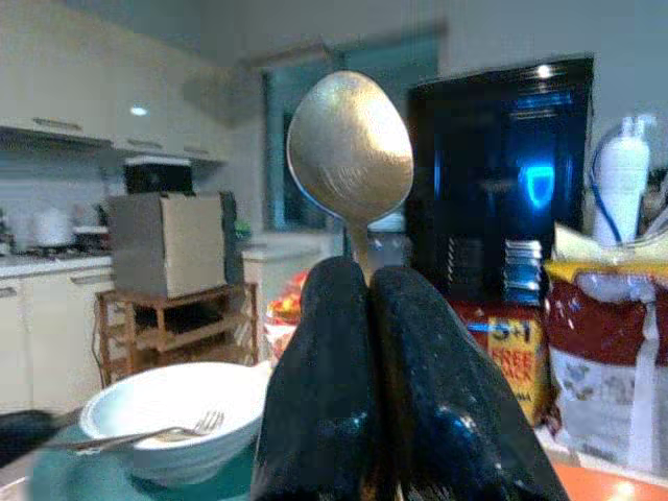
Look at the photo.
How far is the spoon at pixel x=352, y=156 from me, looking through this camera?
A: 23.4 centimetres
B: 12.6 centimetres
B
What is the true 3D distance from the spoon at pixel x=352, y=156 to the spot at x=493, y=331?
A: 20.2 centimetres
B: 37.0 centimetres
B
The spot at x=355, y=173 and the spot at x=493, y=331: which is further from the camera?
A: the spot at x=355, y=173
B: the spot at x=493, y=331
B
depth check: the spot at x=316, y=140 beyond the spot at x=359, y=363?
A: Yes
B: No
A
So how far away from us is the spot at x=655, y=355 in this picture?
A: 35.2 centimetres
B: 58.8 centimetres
A
